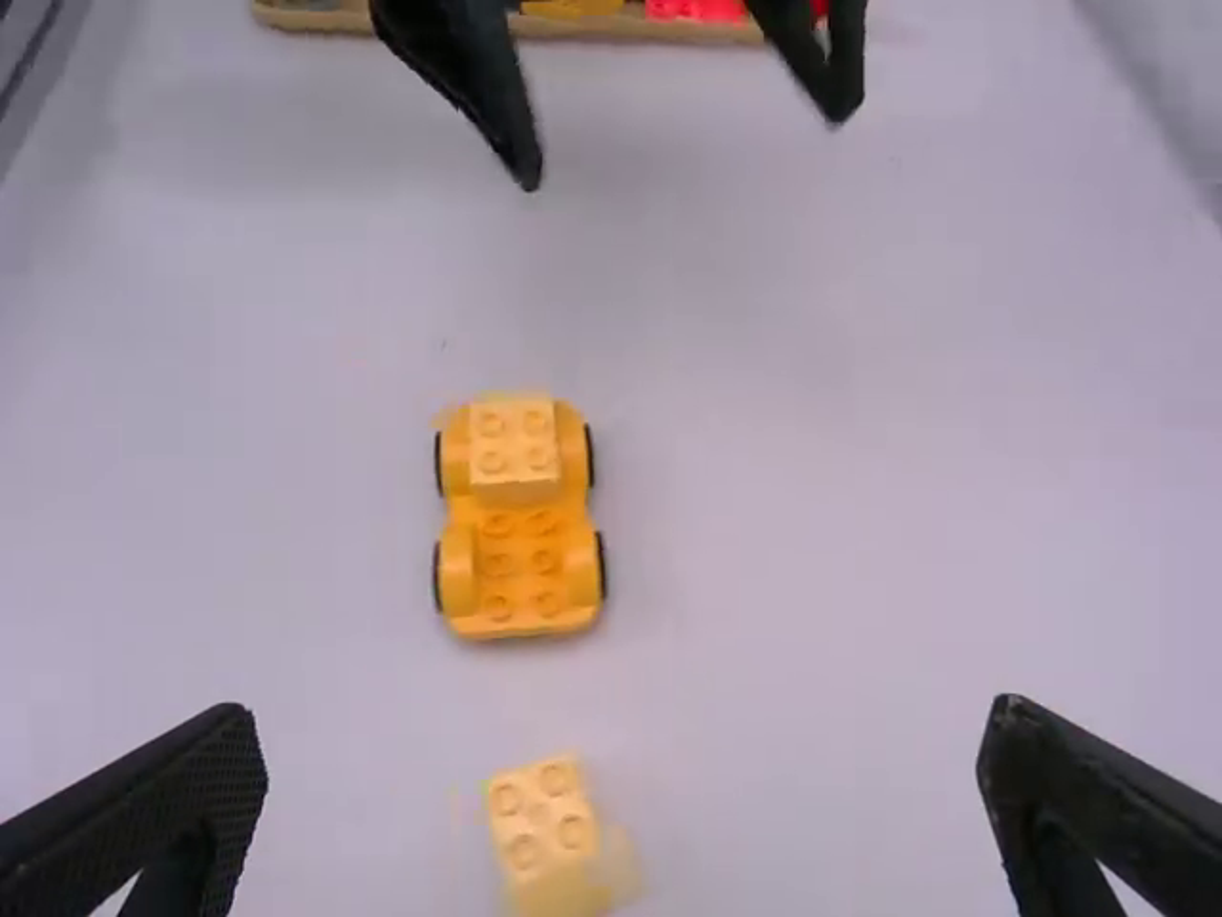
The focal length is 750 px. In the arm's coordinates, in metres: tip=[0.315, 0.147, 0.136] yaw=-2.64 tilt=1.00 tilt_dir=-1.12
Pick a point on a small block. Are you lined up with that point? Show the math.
Small block: pixel (545, 824)
Going straight down, the gripper lands at: (587, 843)
Error right in the picture ≈ -0.013 m
Error up in the picture ≈ 0.006 m
Picture right, in the arm's axes = (cos(yaw), sin(yaw)) = (cos(-2.64), sin(-2.64)) = (-0.877, -0.481)
Picture up, in the arm's axes = (-sin(yaw), cos(yaw)) = (0.481, -0.877)
Move = error right · picture right + error up · picture up = -0.013 · (-0.877, -0.481) + 0.006 · (0.481, -0.877) = (0.014, 0.001) m
New position = tip + move = (0.315, 0.147) + (0.014, 0.001) = (0.329, 0.148) m
Length of the move = √(0.014² + 0.001²) = 0.014 m
Lined up (within 0.02 m)? 0.014 < 0.02, so yes
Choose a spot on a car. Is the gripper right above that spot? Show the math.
Car: pixel (520, 575)
Going straight down, the gripper lands at: (587, 843)
Error right in the picture ≈ -0.024 m
Error up in the picture ≈ 0.086 m
Picture right, in the arm's axes = (cos(yaw), sin(yaw)) = (cos(-2.64), sin(-2.64)) = (-0.877, -0.481)
Picture up, in the arm's axes = (-sin(yaw), cos(yaw)) = (0.481, -0.877)
Move = error right · picture right + error up · picture up = -0.024 · (-0.877, -0.481) + 0.086 · (0.481, -0.877) = (0.062, -0.064) m
New position = tip + move = (0.315, 0.147) + (0.062, -0.064) = (0.377, 0.083) m
Length of the move = √(0.062² + (-0.064)²) = 0.089 m
Lined up (within 0.02 m)? 0.089 ≥ 0.02, so no
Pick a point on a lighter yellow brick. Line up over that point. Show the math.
Lighter yellow brick: pixel (512, 449)
Going straight down, the gripper lands at: (587, 843)
Error right in the picture ≈ -0.029 m
Error up in the picture ≈ 0.126 m
Picture right, in the arm's axes = (cos(yaw), sin(yaw)) = (cos(-2.64), sin(-2.64)) = (-0.877, -0.481)
Picture up, in the arm's axes = (-sin(yaw), cos(yaw)) = (0.481, -0.877)
Move = error right · picture right + error up · picture up = -0.029 · (-0.877, -0.481) + 0.126 · (0.481, -0.877) = (0.086, -0.097) m
New position = tip + move = (0.315, 0.147) + (0.086, -0.097) = (0.401, 0.050) m
Length of the move = √(0.086² + (-0.097)²) = 0.130 m
Lined up before moving (within 0.02 m)? 0.130 ≥ 0.02, so no
